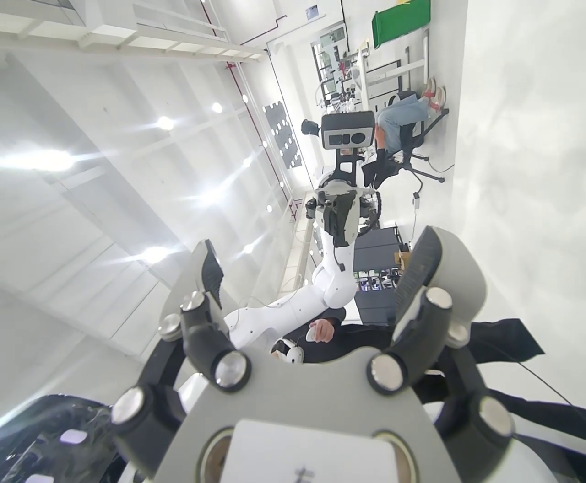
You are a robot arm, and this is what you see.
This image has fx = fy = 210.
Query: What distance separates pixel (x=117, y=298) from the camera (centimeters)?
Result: 344.5 cm
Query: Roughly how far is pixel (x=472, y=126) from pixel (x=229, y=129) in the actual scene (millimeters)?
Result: 6171 mm
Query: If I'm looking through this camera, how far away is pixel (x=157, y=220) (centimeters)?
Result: 375.1 cm
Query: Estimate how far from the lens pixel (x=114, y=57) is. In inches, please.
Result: 134.3 in
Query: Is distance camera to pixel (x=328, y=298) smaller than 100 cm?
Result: yes
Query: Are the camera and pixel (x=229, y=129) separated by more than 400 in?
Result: no
